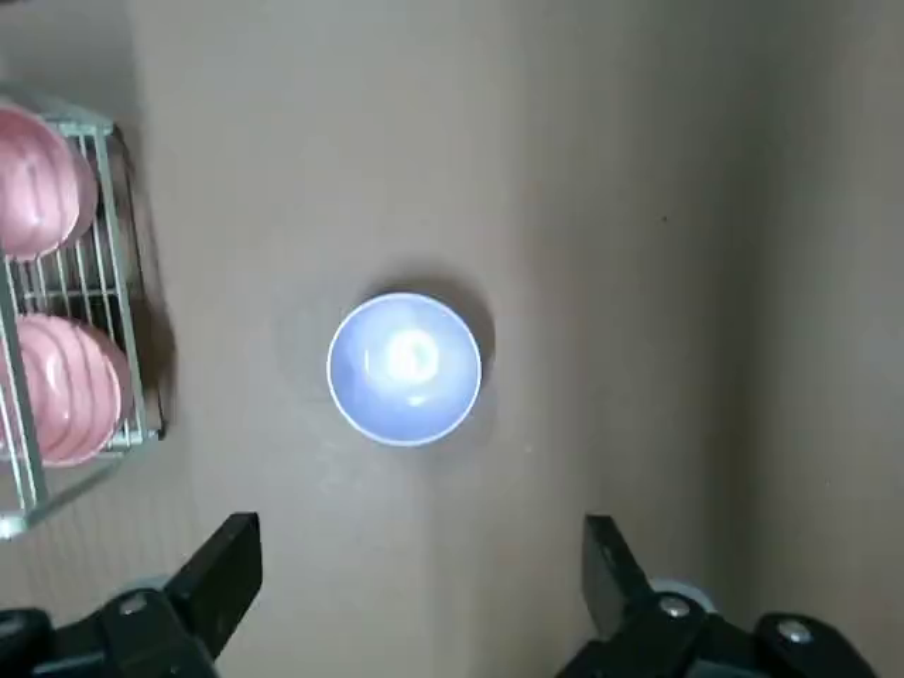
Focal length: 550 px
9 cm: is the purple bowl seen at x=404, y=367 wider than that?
Yes

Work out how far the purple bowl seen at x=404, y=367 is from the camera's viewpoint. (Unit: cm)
52.3

